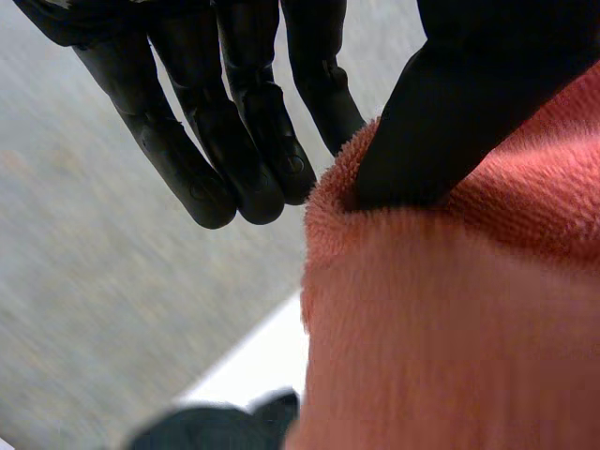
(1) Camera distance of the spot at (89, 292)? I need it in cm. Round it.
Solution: 55 centimeters
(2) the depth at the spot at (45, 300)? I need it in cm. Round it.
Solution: 53 centimeters
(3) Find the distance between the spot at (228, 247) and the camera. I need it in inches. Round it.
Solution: 25 inches
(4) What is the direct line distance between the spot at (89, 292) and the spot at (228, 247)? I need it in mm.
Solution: 220 millimeters
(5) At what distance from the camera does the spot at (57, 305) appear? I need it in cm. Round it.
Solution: 54 centimeters
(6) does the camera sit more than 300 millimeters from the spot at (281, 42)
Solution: yes
